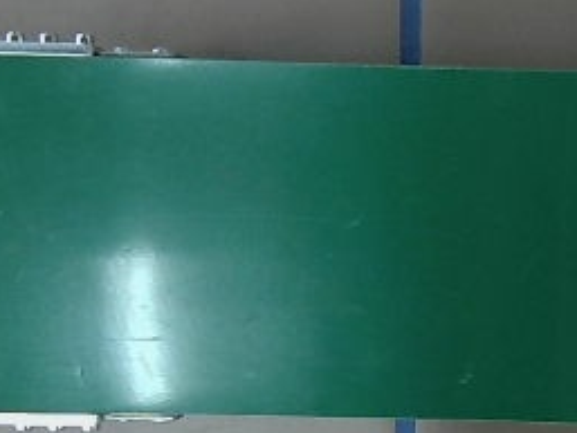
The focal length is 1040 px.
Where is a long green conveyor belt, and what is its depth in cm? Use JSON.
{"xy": [158, 236], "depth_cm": 43.7}
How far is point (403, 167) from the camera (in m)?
0.434
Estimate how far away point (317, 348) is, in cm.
44.4
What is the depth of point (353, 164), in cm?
43.4
